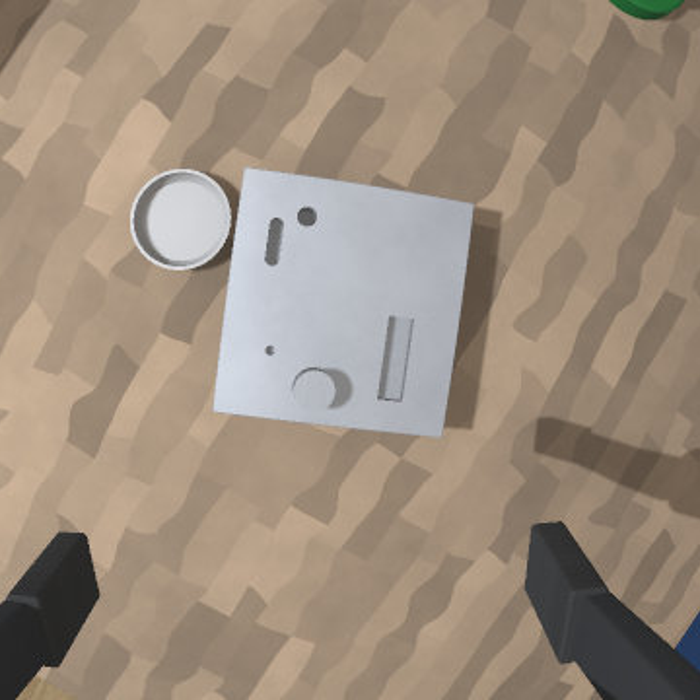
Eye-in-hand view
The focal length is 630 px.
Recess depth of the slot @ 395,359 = 0.007 m
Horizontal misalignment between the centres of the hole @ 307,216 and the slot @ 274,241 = 0.024 m
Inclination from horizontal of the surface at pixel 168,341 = 0 deg
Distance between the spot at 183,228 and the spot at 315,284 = 0.097 m
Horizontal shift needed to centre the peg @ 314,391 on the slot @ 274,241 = 0.089 m
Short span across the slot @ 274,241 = 0.008 m
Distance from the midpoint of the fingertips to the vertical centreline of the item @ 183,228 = 0.131 m
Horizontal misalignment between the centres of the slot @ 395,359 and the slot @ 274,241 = 0.100 m
